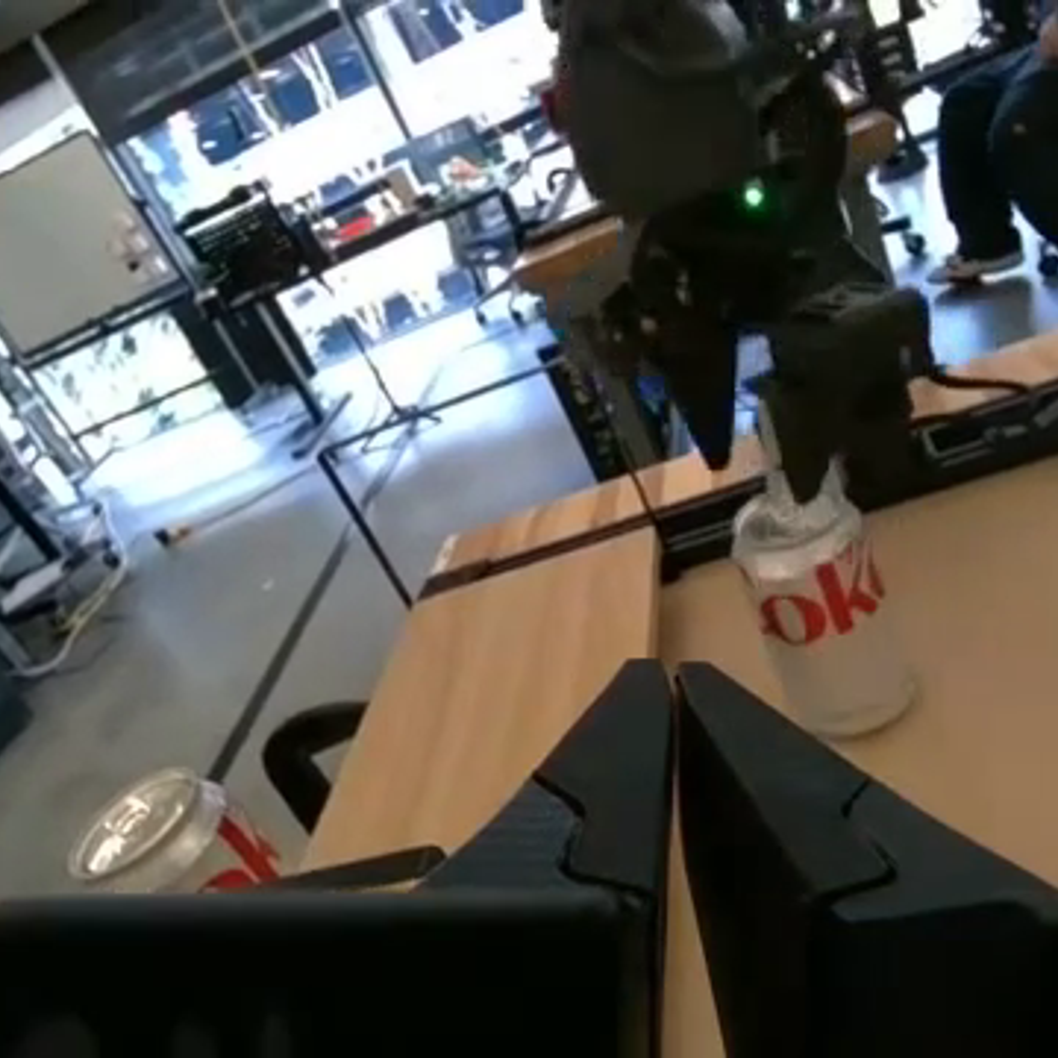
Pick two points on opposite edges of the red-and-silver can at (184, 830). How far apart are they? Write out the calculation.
Actual size ≈ 6.4 cm
Edges: (86, 830), (254, 830)
Size in pixels = 254 − 86 = 168 px
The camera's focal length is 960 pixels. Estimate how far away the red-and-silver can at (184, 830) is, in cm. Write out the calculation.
Distance from the camera = focal length × actual size ÷ size in pixels = 960 × 6.4 ÷ 168 = 36.6 cm
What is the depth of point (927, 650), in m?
0.522
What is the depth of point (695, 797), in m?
0.088
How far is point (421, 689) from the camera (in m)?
0.622
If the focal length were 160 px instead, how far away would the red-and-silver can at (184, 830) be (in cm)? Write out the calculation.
Distance from the camera = focal length × actual size ÷ size in pixels = 160 × 6.4 ÷ 168 = 6.1 cm
